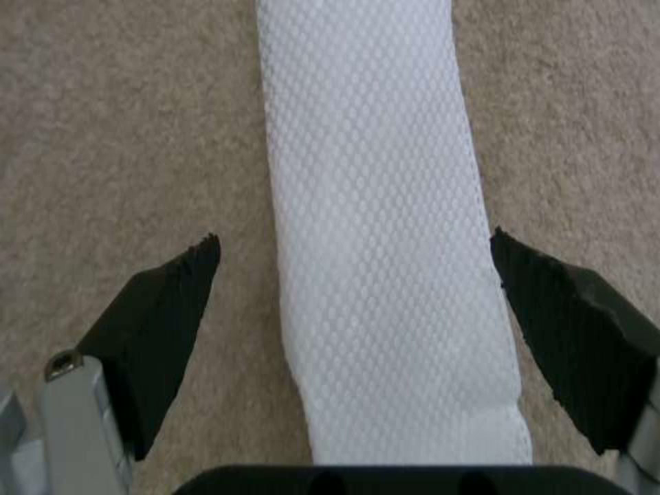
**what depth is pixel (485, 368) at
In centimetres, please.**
15 centimetres, roughly.

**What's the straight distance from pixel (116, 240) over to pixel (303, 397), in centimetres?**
Close to 9 centimetres.

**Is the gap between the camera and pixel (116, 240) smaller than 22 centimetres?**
yes

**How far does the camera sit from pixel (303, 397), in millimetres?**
Close to 140 millimetres.

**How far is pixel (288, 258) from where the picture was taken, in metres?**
0.14 metres or so.

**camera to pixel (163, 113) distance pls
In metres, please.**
It's roughly 0.14 metres from the lens.

